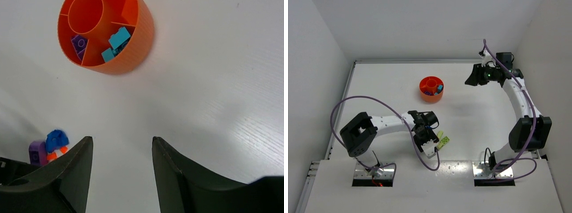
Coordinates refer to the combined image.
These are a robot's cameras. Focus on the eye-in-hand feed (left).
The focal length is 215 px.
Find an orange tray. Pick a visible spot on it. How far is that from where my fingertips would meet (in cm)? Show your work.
Where the fingertips would meet: at (121, 141), depth ≈ 14.9 cm
Orange tray: at (141, 37), depth ≈ 31.9 cm
Ahead = object depth - fingertip depth = 31.9 - 14.9 = 17.0 cm
Right of the fingertips ≈ 2.6 cm
Down from the fingertips ≈ -13.0 cm
Straight-line distance = sqrt(ahead^2 + right^2 + down^2) = sqrt(17.0^2 + 2.6^2 + (-13.0)^2) = 21.6 cm
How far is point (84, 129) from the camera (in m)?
0.440
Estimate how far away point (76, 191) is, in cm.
9.6
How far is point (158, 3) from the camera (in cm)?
38.3
